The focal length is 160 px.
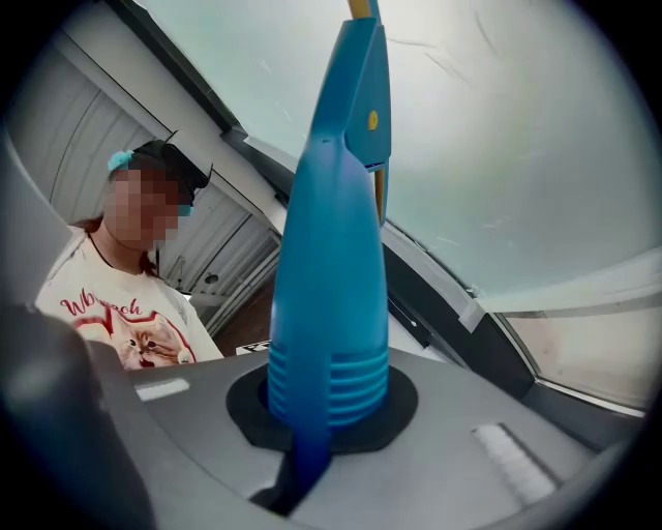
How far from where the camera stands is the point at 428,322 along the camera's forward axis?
0.990 feet

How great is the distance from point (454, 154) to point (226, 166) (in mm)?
1700

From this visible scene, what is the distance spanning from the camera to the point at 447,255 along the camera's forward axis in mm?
280

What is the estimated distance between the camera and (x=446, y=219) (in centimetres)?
22.0

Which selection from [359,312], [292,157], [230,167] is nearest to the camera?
[359,312]

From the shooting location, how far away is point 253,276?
2.463 meters

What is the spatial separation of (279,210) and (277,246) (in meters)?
0.820

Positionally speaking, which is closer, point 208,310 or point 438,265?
point 438,265

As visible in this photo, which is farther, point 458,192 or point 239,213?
point 239,213

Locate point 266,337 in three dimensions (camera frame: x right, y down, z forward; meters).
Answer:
(-1.089, 1.418, 2.500)

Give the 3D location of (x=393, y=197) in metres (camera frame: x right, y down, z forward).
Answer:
(0.135, -0.125, 0.298)

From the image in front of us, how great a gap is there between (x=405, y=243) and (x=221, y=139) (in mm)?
1599

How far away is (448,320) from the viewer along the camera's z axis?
0.286 meters

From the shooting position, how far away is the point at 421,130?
0.139 m

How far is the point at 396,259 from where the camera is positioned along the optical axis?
35.4cm

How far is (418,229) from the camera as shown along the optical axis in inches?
12.17

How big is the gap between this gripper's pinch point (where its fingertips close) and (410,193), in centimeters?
26.7

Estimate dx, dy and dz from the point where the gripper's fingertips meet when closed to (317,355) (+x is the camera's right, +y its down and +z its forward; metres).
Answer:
(0.003, -0.019, -0.056)

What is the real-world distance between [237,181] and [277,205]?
0.545 meters

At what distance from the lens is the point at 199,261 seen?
1902 mm

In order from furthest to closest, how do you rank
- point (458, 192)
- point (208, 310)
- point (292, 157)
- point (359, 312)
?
point (208, 310)
point (292, 157)
point (458, 192)
point (359, 312)

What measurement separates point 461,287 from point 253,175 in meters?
1.859

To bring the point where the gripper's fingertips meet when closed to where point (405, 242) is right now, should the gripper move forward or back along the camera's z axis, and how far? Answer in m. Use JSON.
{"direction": "forward", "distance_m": 0.247}

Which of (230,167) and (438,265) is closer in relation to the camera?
(438,265)

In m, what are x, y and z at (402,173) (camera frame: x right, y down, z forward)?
(0.122, -0.138, 0.224)

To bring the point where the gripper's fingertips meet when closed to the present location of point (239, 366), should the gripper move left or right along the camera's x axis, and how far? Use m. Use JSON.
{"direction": "left", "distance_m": 0.036}

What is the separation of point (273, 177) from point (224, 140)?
90.4 centimetres
